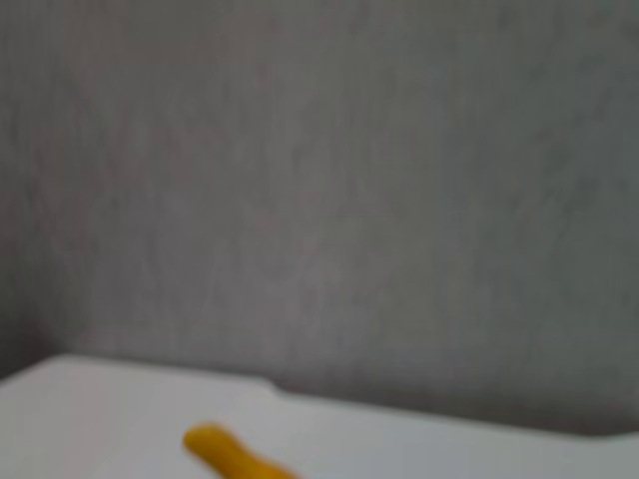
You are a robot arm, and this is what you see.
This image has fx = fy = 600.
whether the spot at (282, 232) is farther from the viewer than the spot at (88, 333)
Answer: no
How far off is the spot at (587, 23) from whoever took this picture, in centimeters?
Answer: about 51.0 cm
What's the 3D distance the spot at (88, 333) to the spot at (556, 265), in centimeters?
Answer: about 60.1 cm
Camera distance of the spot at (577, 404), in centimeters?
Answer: about 58.3 cm
